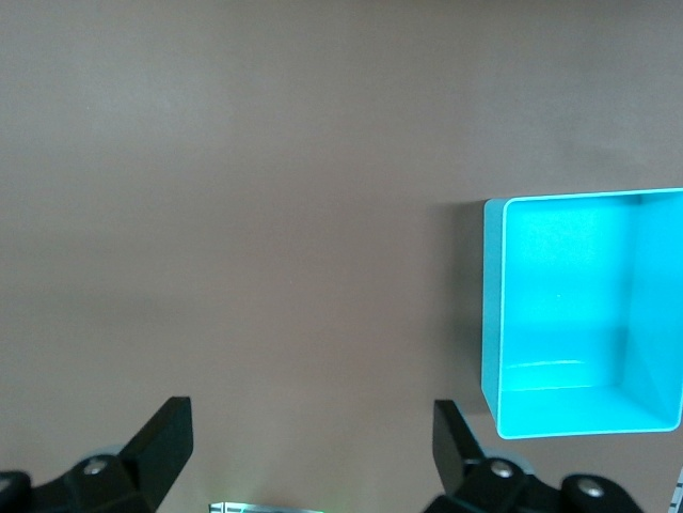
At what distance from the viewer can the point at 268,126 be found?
0.557 m

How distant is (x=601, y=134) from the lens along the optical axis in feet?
1.826

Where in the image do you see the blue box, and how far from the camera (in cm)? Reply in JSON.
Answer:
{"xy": [491, 321], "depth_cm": 56.5}

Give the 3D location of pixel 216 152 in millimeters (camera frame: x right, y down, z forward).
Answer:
(-175, -145, 565)

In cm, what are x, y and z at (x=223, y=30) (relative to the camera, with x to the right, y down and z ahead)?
(-15.6, -29.4, 53.0)

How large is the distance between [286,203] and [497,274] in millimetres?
298

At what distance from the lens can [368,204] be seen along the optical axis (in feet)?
1.903

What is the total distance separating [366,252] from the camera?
1.955 ft

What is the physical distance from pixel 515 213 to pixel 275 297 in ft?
1.200

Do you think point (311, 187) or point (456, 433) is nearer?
point (456, 433)

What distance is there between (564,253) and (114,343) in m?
0.687

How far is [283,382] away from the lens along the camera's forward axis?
0.645 metres

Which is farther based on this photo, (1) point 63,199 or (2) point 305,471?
(2) point 305,471

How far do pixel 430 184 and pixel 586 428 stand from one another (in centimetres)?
39.0

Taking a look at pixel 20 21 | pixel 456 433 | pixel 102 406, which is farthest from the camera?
pixel 102 406

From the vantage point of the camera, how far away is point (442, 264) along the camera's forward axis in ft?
1.967

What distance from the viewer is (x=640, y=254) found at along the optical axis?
0.587 meters

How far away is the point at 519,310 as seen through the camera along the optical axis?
0.614 m
